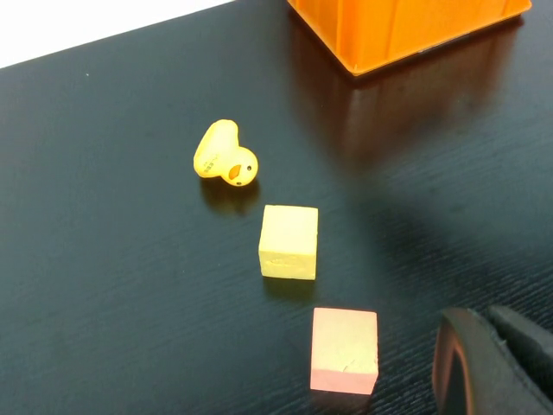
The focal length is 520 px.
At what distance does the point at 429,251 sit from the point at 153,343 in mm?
204

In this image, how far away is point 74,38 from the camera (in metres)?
0.537

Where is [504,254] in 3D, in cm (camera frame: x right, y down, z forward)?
(16.5, 2.8, 37.6)

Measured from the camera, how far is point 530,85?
0.480 m

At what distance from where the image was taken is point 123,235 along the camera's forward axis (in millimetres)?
399

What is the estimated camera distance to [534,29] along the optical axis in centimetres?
52.8

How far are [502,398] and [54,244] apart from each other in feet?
1.240

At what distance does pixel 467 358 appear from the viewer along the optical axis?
8.8cm

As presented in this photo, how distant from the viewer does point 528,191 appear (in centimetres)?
40.9

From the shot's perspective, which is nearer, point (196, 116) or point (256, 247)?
point (256, 247)

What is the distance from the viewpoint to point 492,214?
1.305ft

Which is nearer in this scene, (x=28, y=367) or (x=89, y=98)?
(x=28, y=367)

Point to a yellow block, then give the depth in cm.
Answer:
(288, 242), 34.5 cm

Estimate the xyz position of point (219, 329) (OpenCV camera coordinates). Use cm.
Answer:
(-3.6, 7.7, 34.9)

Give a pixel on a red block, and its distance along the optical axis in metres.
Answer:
(346, 351), 0.299 metres

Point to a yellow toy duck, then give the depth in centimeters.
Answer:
[225, 154], 39.7 centimeters

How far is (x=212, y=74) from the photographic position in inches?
19.97

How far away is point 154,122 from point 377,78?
211 millimetres

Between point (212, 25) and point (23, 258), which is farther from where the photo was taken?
point (212, 25)

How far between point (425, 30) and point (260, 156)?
198 millimetres
